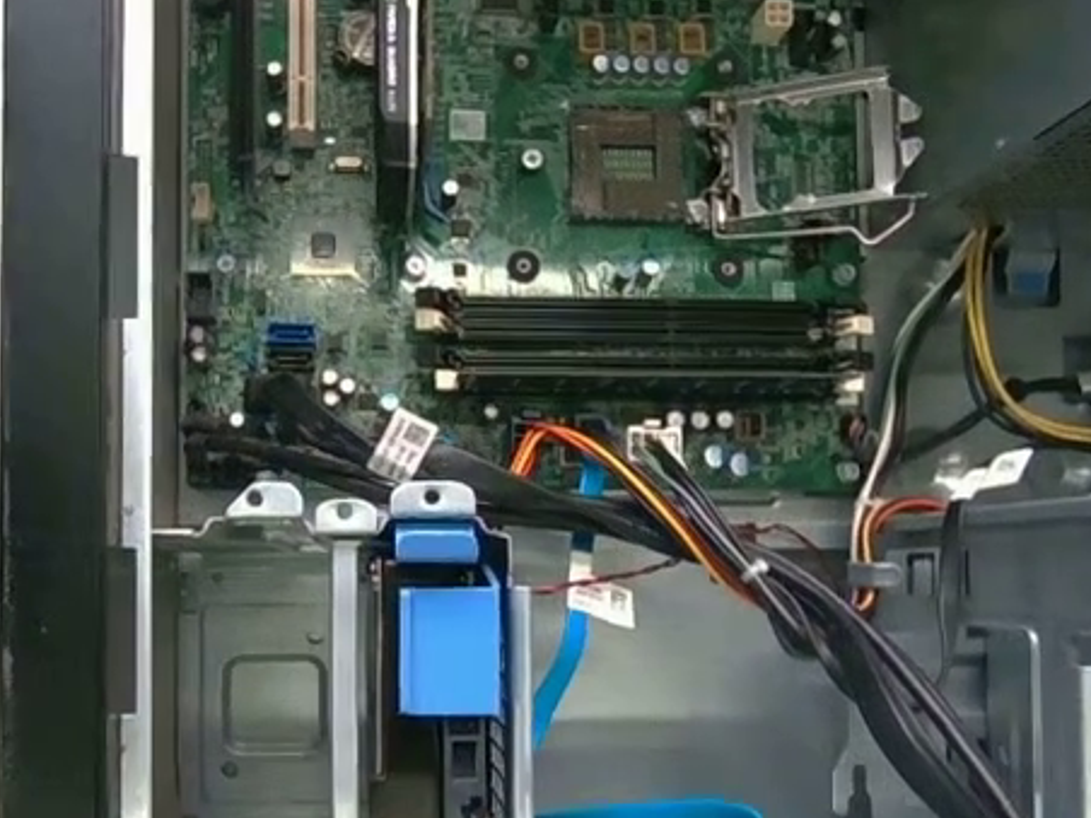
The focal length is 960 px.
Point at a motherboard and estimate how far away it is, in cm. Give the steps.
Pixel: (467, 182)
Edges: (189, 224), (836, 224)
Size in the image = 836 - 189 = 647 px
Actual size ≈ 22.9 cm
Depth = focal length · actual size / size in the image = 960 · 22.9 / 647 = 34.0 cm
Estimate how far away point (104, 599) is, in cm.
18.0
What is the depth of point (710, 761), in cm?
35.8
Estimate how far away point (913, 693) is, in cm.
26.1
